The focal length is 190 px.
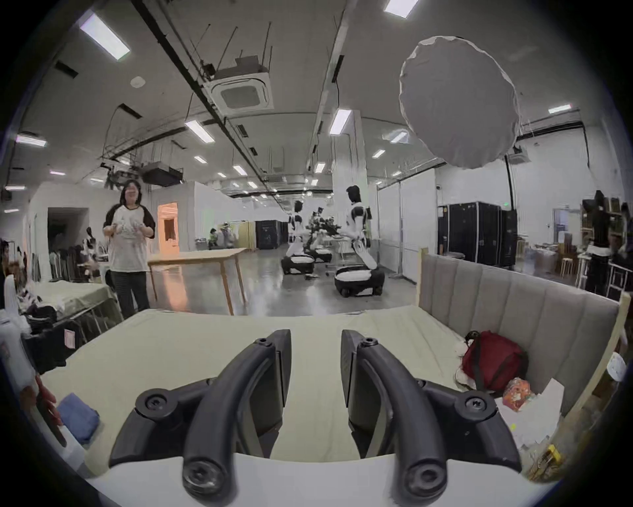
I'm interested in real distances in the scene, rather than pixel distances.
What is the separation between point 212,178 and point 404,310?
31.885ft

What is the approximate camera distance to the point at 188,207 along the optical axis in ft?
19.39

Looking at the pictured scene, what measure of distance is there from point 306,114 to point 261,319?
687.9 cm

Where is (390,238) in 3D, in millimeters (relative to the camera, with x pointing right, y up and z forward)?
(1517, 318, 3622)

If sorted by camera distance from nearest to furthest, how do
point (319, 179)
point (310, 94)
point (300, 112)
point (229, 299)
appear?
point (229, 299) → point (310, 94) → point (300, 112) → point (319, 179)

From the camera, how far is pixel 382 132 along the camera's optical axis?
6.45 m

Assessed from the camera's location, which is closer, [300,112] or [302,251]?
[302,251]

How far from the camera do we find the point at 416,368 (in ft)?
1.78

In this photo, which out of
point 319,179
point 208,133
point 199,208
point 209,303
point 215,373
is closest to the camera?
point 215,373

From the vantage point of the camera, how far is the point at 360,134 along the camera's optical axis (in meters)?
5.52

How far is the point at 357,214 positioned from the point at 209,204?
7113 mm

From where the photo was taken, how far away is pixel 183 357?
0.60m

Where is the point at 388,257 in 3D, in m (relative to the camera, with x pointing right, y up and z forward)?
(1.518, -0.082, 3.742)

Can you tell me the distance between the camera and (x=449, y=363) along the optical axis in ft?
1.69

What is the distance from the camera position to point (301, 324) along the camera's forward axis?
98.3 centimetres

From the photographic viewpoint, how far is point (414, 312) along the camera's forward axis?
0.99 m

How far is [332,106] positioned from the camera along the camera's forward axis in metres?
4.99

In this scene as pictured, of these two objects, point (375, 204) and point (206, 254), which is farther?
point (375, 204)

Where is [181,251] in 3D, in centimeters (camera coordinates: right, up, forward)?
(-526.5, 9.2, 606.4)

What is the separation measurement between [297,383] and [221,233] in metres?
6.66

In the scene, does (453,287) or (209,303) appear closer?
(453,287)

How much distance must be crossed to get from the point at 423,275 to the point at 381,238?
3.16 meters

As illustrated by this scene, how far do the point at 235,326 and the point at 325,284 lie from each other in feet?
7.75
